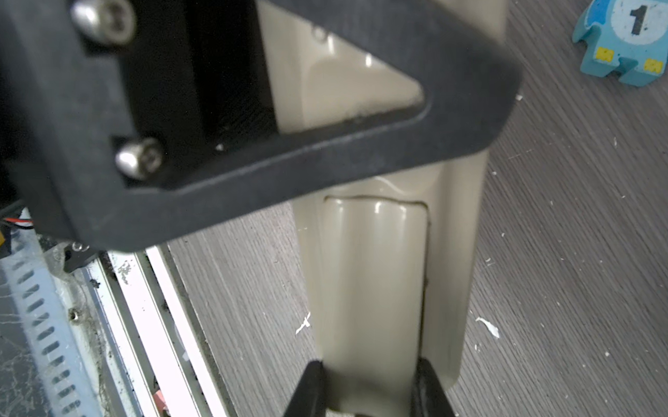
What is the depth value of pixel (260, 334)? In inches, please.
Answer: about 9.9 inches
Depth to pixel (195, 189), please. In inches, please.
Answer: about 2.6 inches
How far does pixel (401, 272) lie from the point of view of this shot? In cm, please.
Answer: about 7.7 centimeters
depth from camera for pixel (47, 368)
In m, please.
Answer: about 0.293 meters
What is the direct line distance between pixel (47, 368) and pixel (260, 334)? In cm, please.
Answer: about 17.2 centimeters
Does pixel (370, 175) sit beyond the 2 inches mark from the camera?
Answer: yes
